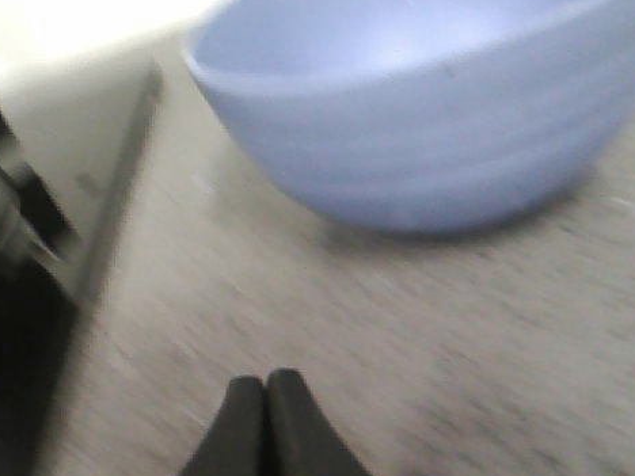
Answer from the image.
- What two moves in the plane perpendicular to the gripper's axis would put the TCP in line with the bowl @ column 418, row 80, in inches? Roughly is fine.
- 1 in to the right, 2 in up.
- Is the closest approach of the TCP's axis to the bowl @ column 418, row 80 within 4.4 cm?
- No.
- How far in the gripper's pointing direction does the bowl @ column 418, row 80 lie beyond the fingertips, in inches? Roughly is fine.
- 2 in.
